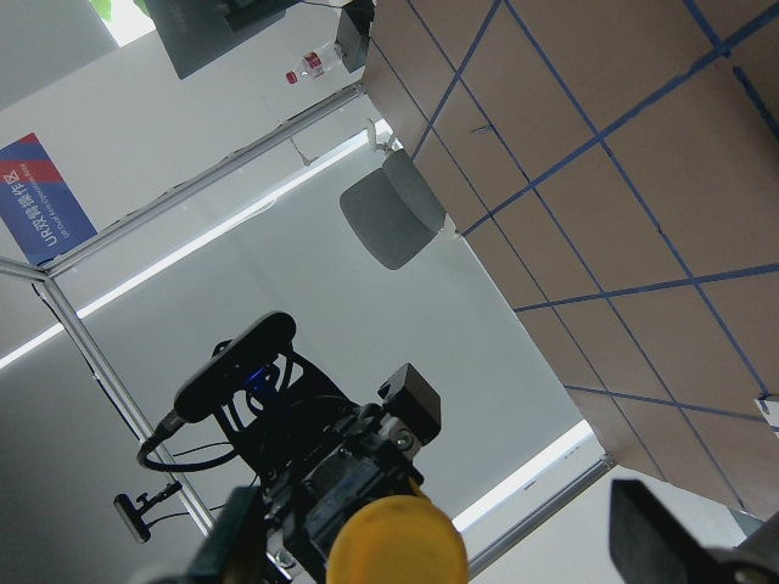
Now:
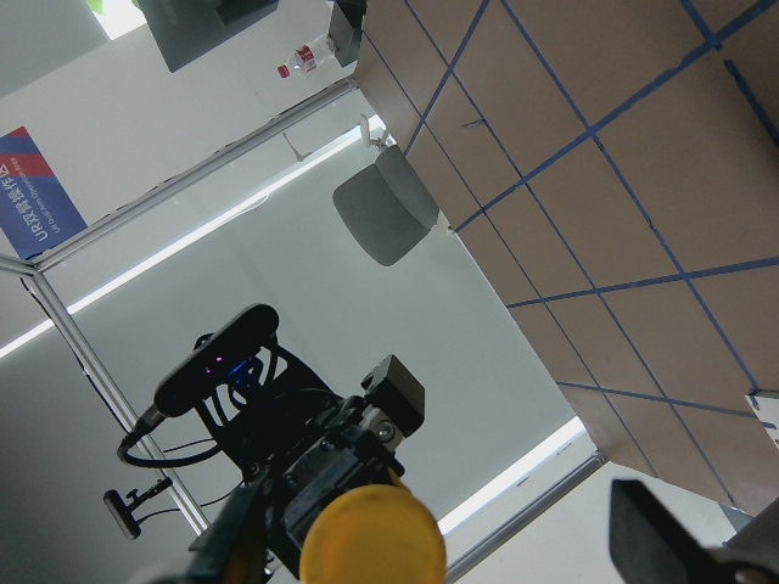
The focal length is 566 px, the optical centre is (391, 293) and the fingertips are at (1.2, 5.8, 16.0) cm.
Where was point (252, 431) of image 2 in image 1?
[270, 437]
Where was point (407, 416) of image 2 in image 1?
[425, 426]
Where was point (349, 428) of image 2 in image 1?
[369, 437]
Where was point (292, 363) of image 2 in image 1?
[308, 369]
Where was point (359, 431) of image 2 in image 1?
[379, 440]
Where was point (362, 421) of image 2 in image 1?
[380, 430]
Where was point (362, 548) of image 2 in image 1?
[387, 557]
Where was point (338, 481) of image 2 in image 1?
[360, 490]
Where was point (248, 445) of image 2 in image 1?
[266, 452]
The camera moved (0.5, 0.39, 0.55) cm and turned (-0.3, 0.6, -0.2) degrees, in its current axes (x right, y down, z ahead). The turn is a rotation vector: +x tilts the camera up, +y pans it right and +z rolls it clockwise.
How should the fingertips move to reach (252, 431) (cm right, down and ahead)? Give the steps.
Same point in image 1: (270, 437)
Lens distortion: small
Without the rotation = (270, 437) rotated by (0.3, -0.6, 0.2) degrees = (263, 434)
Parallax in x = 263 − 252 = 11 px
Pixels from centre = 263 − 391 = -128 px
Depth = (focal length × move right − pixels from centre × move ahead) / parallax = (566 × 0.5 − (-128) × 0.55) / 11 = (283 − (-70.4)) / 11 = 353.4 / 11 = 32.1 cm
Right of the camera = (x − centre x) × depth / focal length = (252 − 391) × 32.1 / 566 = -7.9 cm
Down from the camera = (y − centre y) × depth / focal length = (431 − 293) × 32.1 / 566 = 7.8 cm
From the fingertips = (right, down, depth) − fingertips = (-7.9, 7.8, 32.1) − (1.2, 5.8, 16.0) = (-9.1, 2.0, 16.1) cm
Is that point where the fingertips would close? no
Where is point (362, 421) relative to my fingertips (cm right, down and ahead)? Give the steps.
Same point in image 1: (380, 430)
Lens distortion: small
Without the rotation = (380, 430) rotated by (0.3, -0.6, 0.2) degrees = (374, 427)
Parallax in x = 374 − 362 = 12 px
Pixels from centre = 374 − 391 = -17 px
Depth = (focal length × move right − pixels from centre × move ahead) / parallax = (566 × 0.5 − (-17) × 0.55) / 12 = (283 − (-9.35)) / 12 = 292.35 / 12 = 24.4 cm
Right of the camera = (x − centre x) × depth / focal length = (362 − 391) × 24.4 / 566 = -1.3 cm
Down from the camera = (y − centre y) × depth / focal length = (421 − 293) × 24.4 / 566 = 5.5 cm
From the fingertips = (right, down, depth) − fingertips = (-1.3, 5.5, 24.4) − (1.2, 5.8, 16.0) = (-2.5, -0.3, 8.4) cm
Is that point where the fingertips would close? no
